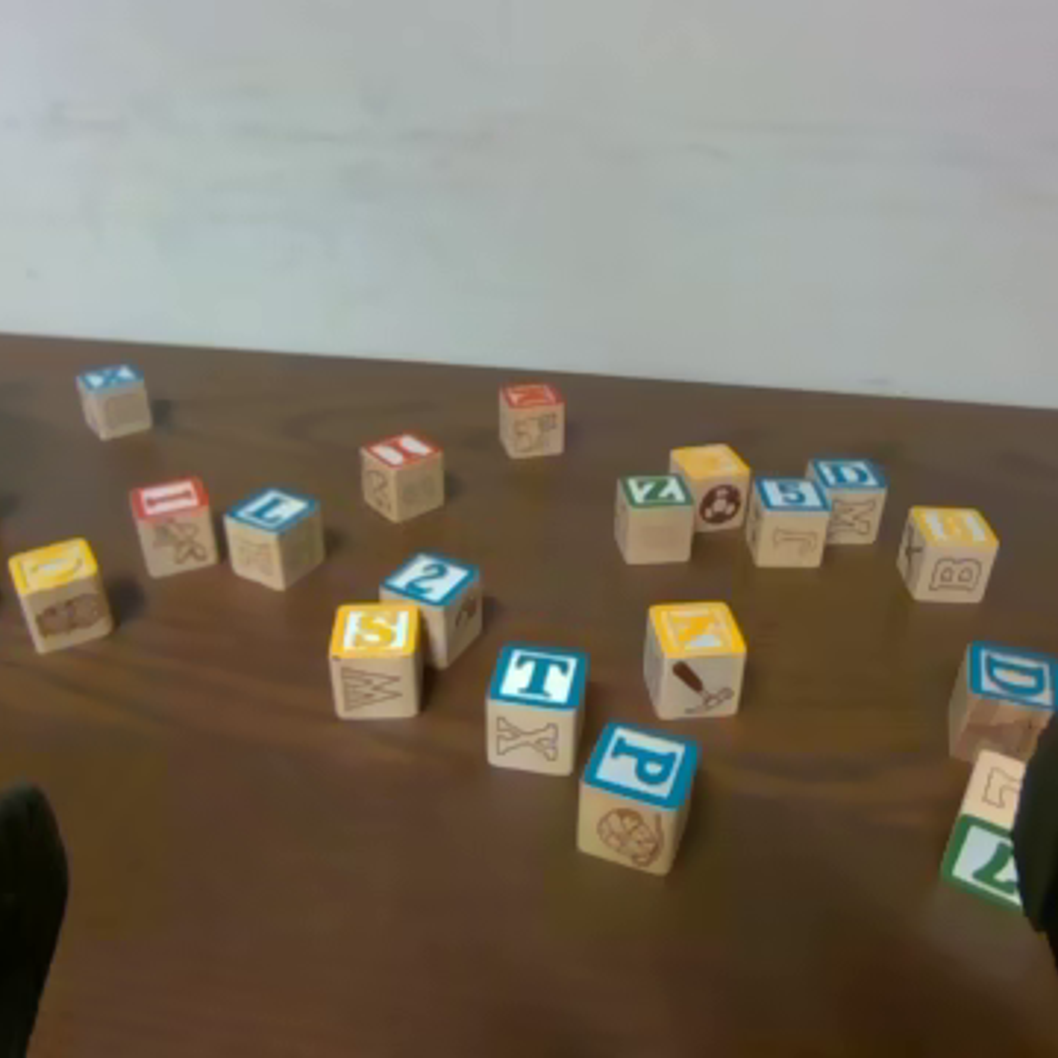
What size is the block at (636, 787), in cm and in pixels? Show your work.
Actual span ≈ 4.0 cm
Endpoints: (619, 862), (649, 733)
Span in the image = √((649 - 619)² + (862 - 733)²) = 132 px
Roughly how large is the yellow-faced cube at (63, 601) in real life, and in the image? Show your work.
Actual span ≈ 3.9 cm
Endpoints: (47, 548), (77, 644)
Span in the image = √((77 - 47)² + (644 - 548)²) = 101 px
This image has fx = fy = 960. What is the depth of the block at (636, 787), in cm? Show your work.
Distance from the camera = focal length · actual span / span in the image = 960 · 4.0 / 132 = 29.1 cm
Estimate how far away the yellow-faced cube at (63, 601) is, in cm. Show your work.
Distance from the camera = focal length · actual span / span in the image = 960 · 3.9 / 101 = 37.1 cm
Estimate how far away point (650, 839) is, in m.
0.282
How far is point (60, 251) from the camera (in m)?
0.631
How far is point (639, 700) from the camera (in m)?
0.357
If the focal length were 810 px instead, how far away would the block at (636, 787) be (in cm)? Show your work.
Distance from the camera = focal length · actual span / span in the image = 810 · 4.0 / 132 = 24.5 cm
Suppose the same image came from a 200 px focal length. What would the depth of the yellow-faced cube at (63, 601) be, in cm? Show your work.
Distance from the camera = focal length · actual span / span in the image = 200 · 3.9 / 101 = 7.7 cm
